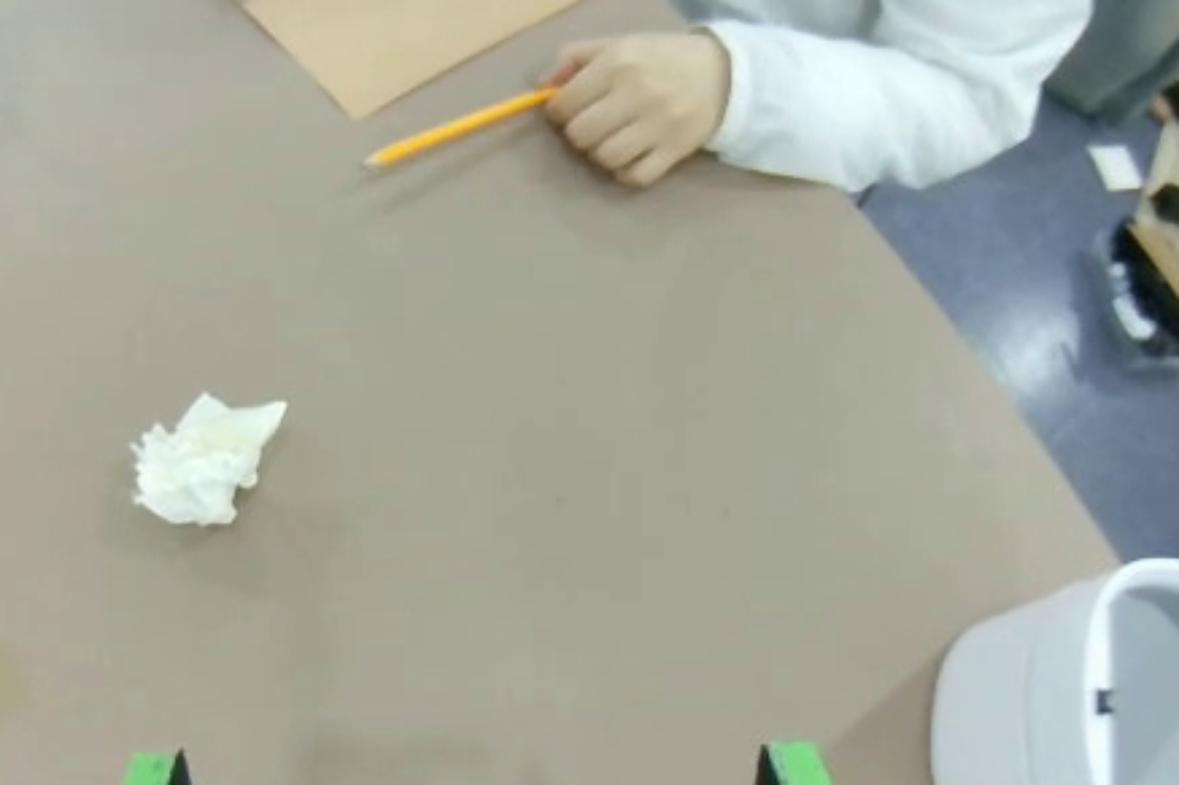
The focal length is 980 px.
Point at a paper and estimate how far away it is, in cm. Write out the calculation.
Pixel: (195, 465)
Edge pixels: (198, 524), (212, 398)
Size in the image = sqrt((212 - 198)^2 + (524 - 398)^2) = 127 px
Actual size ≈ 6.3 cm
Distance = focal length * actual size / size in the image = 980 * 6.3 / 127 = 48.6 cm
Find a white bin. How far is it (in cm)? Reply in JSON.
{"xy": [1099, 735], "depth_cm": 35.1}
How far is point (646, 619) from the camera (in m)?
0.485
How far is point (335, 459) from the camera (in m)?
0.492
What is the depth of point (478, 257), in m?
0.536
